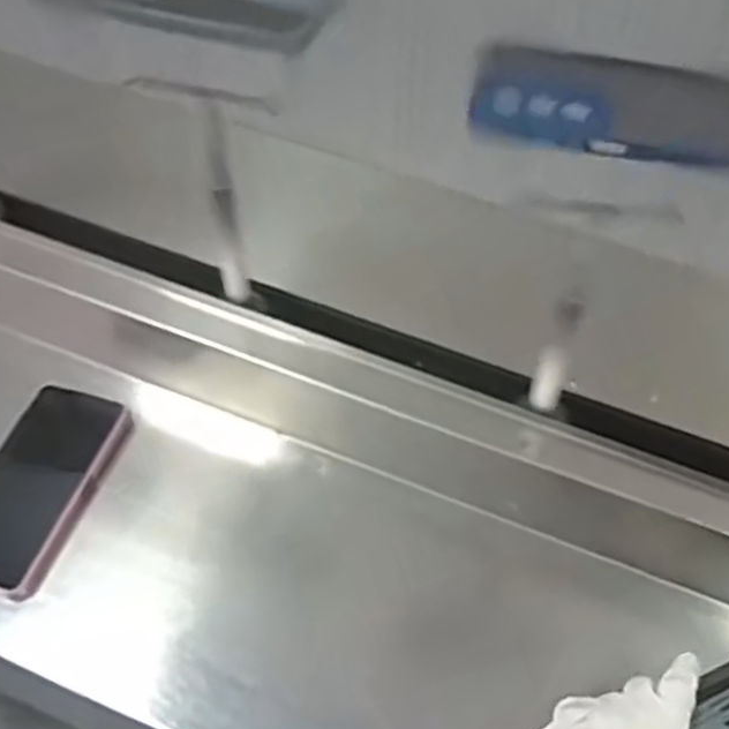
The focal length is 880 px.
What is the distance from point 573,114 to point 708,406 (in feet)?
1.365

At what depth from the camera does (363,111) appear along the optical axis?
0.781m

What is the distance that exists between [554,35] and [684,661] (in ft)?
1.506

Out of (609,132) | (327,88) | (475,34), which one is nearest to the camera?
(609,132)

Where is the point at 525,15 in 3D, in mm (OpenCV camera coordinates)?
(123, -266, 668)

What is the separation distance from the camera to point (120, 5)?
50.4 centimetres

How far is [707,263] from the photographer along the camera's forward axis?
0.748m

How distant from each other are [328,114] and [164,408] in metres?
0.296

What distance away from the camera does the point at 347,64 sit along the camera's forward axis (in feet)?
2.487

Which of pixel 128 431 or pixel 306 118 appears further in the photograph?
pixel 306 118

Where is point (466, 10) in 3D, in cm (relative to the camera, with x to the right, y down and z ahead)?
(8.1, -27.7, 68.8)

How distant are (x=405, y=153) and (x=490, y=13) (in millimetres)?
152

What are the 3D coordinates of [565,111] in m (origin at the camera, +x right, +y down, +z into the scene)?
(0.100, -0.126, 0.432)

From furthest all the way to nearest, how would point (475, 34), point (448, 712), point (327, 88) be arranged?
1. point (327, 88)
2. point (475, 34)
3. point (448, 712)

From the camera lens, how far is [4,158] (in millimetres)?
758

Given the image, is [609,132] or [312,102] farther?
[312,102]

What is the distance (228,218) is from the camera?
65.0cm

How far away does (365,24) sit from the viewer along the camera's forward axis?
731 millimetres

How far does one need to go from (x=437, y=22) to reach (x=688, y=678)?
51.8cm

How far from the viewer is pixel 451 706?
2.059 feet

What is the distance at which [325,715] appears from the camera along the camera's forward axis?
587mm

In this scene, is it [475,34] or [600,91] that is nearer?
[600,91]

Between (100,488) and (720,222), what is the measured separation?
1.815 ft
